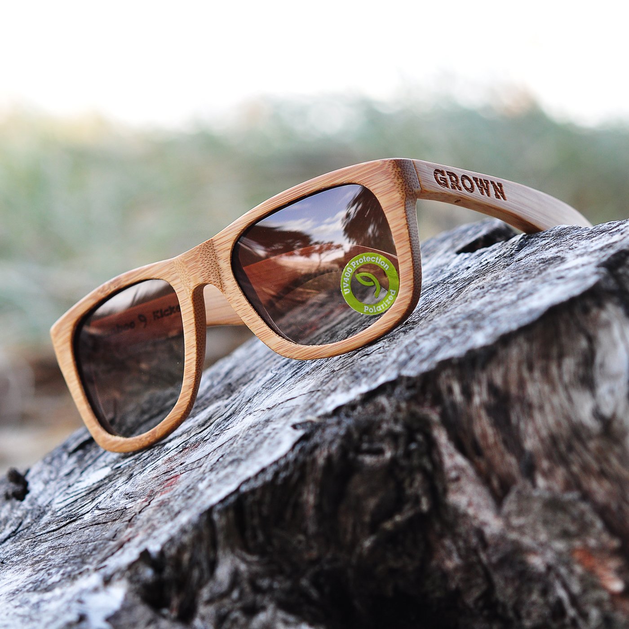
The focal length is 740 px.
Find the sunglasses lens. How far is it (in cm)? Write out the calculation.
Pixel: (319, 266)
Opposite edges: (249, 300), (390, 231)
Span in pixels = √((390 − 249)² + (300 − 231)²) = 157 px
Actual span ≈ 4.9 cm
Distance = focal length × actual span / span in pixels = 740 × 4.9 / 157 = 23.1 cm
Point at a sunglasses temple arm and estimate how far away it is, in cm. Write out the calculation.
Pixel: (495, 197)
Opposite edges: (418, 174), (591, 225)
Span in pixels = √((591 − 418)² + (225 − 174)²) = 180 px
Actual span ≈ 5.6 cm
Distance = focal length × actual span / span in pixels = 740 × 5.6 / 180 = 23.0 cm
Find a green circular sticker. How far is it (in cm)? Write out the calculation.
Pixel: (370, 279)
Opposite edges: (366, 253), (374, 314)
Span in pixels = √((374 − 366)² + (314 − 253)²) = 62 px
Actual span ≈ 1.8 cm
Distance = focal length × actual span / span in pixels = 740 × 1.8 / 62 = 21.5 cm
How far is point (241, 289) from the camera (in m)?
0.236
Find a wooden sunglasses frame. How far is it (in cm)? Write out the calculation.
Pixel: (239, 310)
Opposite edges: (65, 374), (522, 185)
Span in pixels = √((522 − 65)² + (374 − 185)²) = 495 px
Actual span ≈ 15.7 cm
Distance = focal length × actual span / span in pixels = 740 × 15.7 / 495 = 23.5 cm
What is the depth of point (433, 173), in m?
0.214
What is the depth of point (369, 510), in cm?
16.3
